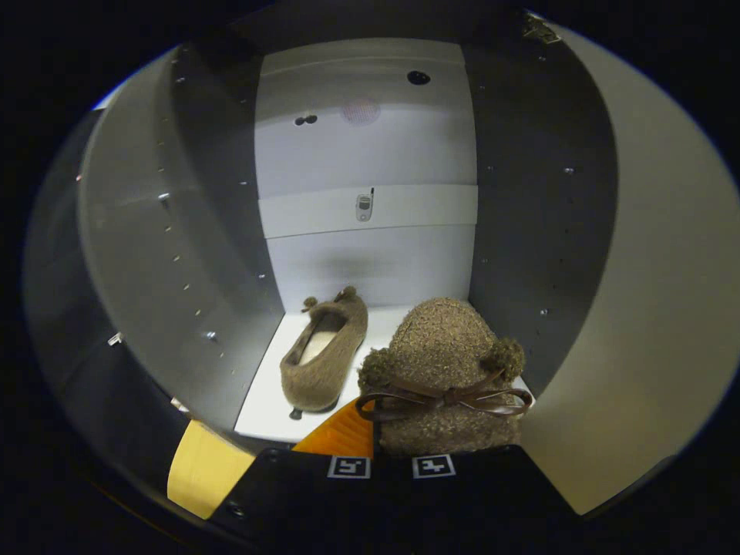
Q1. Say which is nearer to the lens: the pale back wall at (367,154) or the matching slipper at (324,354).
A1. matching slipper

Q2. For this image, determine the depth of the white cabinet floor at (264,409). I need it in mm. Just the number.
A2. 238

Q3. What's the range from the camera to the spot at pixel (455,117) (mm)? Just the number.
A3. 290

